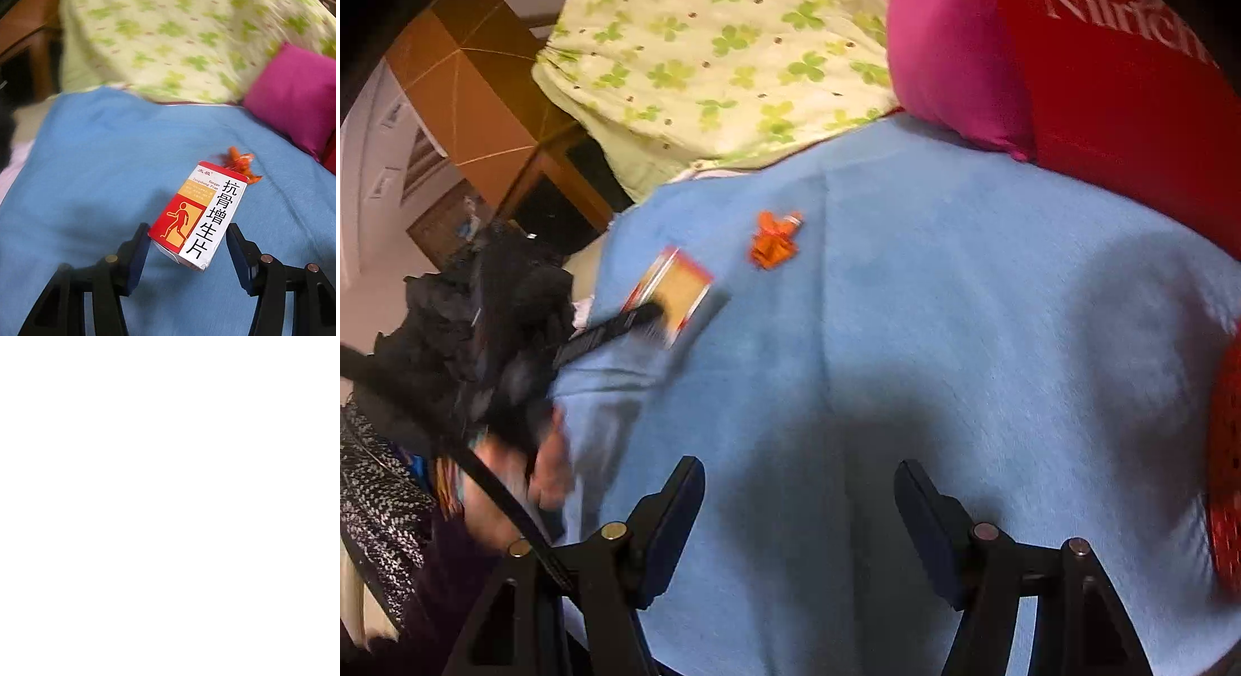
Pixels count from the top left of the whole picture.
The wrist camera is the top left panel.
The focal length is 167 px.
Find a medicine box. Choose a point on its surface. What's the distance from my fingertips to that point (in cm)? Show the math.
Where the fingertips would meet: at (186, 227), depth ≈ 13.1 cm
Medicine box: at (201, 215), depth ≈ 12.0 cm
Forward = object depth − fingertip depth = 12.0 − 13.1 = -1.1 cm
Right of the fingertips ≈ 1.1 cm
Down from the fingertips ≈ -1.2 cm
Distance = √(forward² + right² + down²) = √((-1.1)² + 1.1² + (-1.2)²) = 2.0 cm
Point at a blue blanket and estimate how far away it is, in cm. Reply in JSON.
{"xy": [92, 174], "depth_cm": 25.3}
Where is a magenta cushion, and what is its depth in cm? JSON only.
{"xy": [301, 98], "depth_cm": 33.0}
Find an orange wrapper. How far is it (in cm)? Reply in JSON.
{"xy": [242, 164], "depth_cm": 25.5}
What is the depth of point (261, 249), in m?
0.179
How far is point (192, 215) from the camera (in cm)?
12.0
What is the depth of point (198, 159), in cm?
29.8
